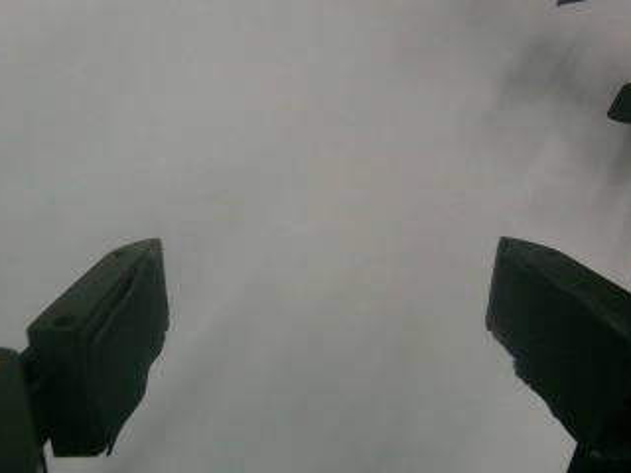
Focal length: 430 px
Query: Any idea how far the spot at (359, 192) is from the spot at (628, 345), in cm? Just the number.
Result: 17
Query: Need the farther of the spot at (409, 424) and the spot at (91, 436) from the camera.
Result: spot at (409, 424)
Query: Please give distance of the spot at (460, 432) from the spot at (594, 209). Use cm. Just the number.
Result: 19
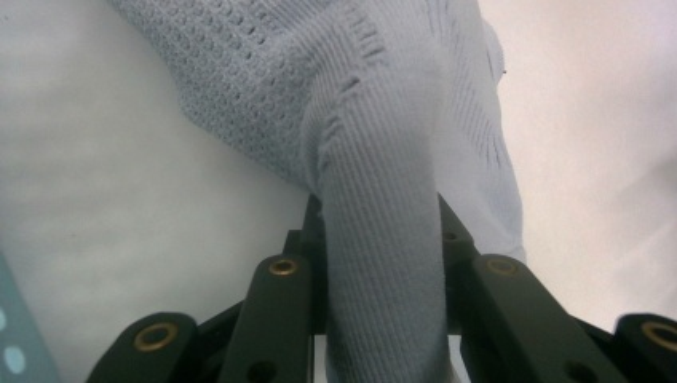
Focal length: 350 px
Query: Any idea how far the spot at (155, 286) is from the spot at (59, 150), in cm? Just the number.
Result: 7
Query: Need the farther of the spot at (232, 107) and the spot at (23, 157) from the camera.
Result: spot at (23, 157)
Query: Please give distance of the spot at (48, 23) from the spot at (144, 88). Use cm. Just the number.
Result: 4
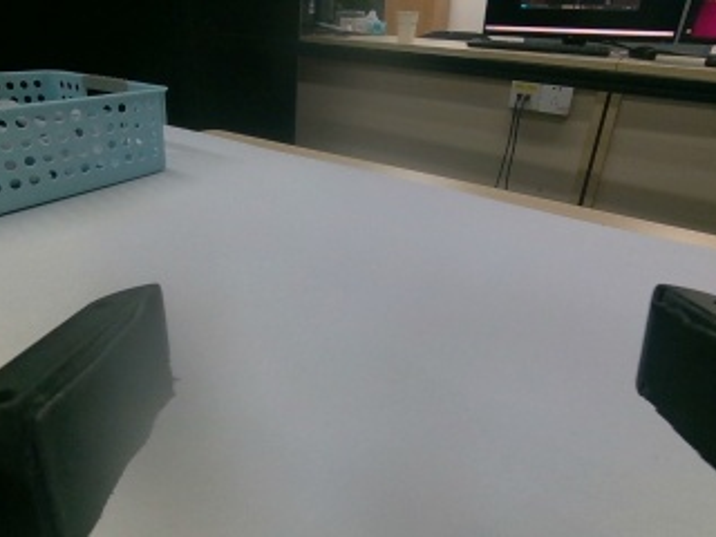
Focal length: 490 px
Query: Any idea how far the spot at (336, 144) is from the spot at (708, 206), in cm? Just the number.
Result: 117
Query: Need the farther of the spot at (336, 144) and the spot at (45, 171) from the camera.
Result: spot at (336, 144)
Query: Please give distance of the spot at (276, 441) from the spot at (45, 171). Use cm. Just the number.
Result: 34
